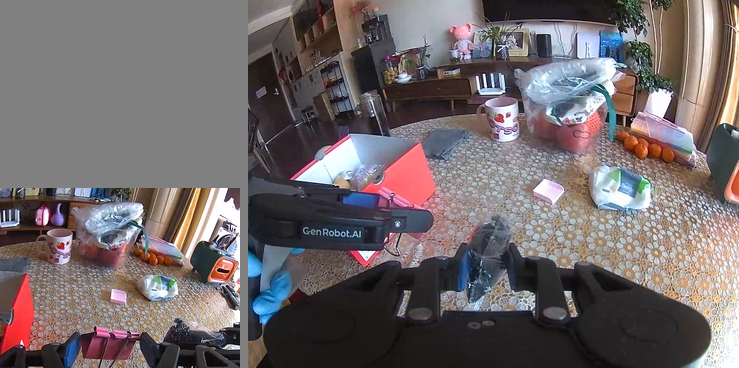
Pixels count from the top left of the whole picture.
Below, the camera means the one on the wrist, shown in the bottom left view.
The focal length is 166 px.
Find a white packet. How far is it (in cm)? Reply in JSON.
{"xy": [157, 286], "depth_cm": 44.5}
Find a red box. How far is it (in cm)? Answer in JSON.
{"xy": [20, 312], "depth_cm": 23.2}
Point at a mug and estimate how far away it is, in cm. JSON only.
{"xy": [58, 246], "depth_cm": 45.0}
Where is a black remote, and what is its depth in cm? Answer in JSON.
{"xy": [232, 297], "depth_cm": 55.3}
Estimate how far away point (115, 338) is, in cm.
13.7
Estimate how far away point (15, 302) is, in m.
0.208
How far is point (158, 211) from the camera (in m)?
1.598
